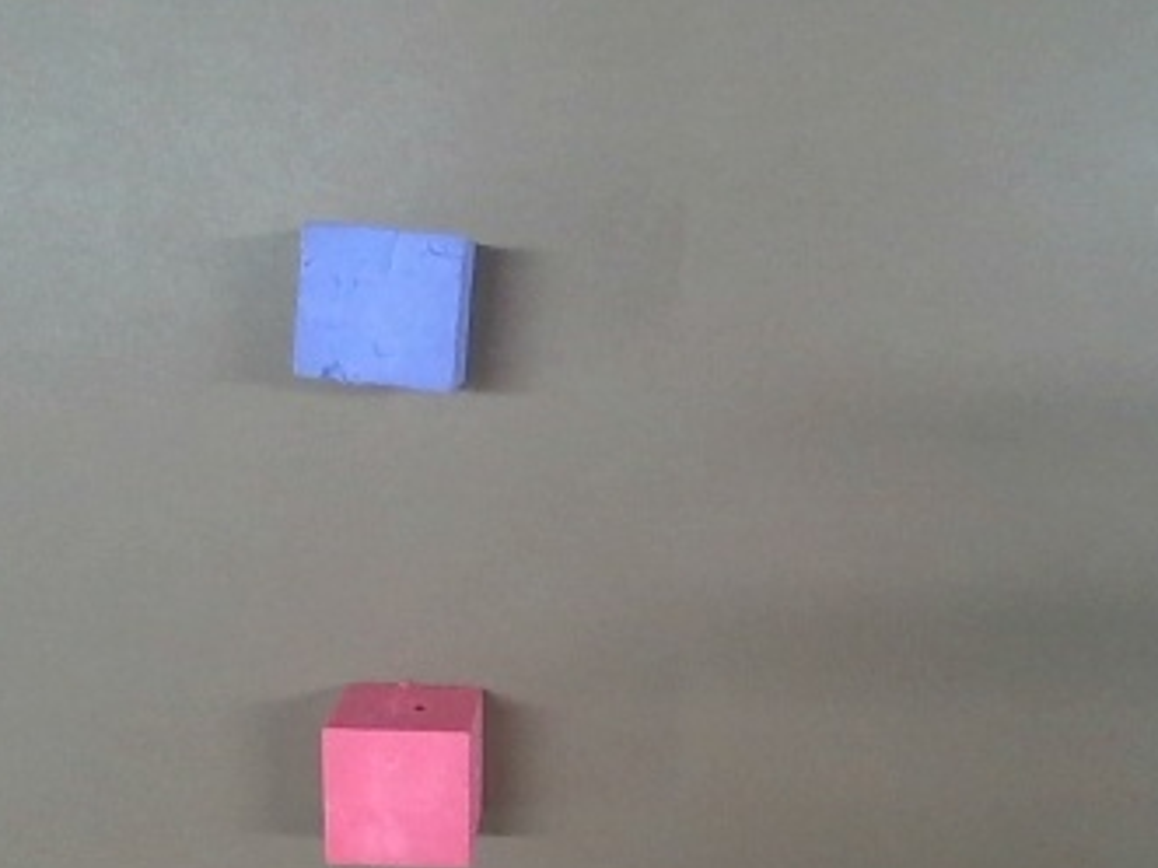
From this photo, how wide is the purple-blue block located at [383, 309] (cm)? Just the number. 6.6
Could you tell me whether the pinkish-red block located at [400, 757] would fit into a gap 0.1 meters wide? yep
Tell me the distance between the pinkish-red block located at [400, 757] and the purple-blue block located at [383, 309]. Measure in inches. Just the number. 7.0
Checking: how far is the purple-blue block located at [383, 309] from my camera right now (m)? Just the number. 0.514
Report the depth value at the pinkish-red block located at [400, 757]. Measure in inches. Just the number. 21.5
